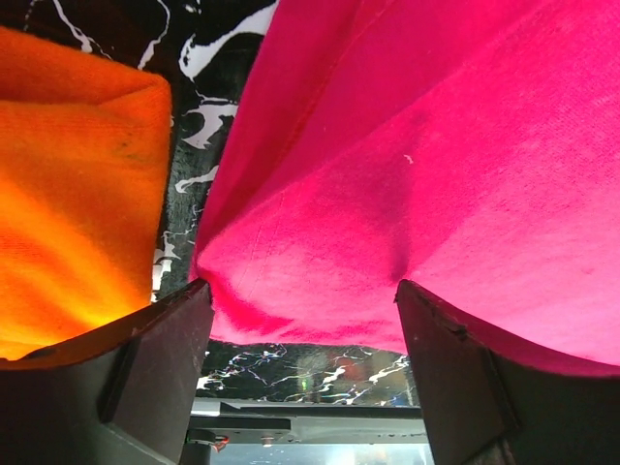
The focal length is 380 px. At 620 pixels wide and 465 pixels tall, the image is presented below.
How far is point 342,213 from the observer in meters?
0.119

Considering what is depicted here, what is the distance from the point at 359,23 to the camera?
0.242ft

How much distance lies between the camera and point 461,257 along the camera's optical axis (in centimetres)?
14.4

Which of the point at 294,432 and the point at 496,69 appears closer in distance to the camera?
the point at 496,69

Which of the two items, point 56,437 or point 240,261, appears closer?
point 56,437

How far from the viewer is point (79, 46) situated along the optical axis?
2.97 inches

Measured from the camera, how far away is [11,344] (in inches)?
5.20

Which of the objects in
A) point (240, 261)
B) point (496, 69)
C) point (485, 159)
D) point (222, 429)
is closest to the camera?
point (496, 69)

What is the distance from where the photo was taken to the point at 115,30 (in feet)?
0.242

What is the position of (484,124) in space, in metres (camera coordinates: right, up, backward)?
(0.044, 0.029, -0.096)

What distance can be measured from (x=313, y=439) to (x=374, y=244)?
0.376 m

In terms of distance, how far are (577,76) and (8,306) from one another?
165mm

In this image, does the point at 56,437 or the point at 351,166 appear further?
the point at 351,166

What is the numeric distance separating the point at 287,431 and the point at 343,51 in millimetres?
361

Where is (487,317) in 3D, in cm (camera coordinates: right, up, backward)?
(8.8, -4.1, -18.8)

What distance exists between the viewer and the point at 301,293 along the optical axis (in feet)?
0.513

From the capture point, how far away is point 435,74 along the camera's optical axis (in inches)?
3.24

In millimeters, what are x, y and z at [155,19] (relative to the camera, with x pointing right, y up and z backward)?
(-30, 42, -73)

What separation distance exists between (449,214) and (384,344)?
10.5 centimetres

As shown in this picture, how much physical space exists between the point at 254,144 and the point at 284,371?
0.612 ft

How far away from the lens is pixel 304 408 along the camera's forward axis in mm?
336

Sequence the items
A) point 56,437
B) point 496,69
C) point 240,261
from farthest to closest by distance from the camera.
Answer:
1. point 240,261
2. point 496,69
3. point 56,437

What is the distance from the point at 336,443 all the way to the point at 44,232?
458 mm
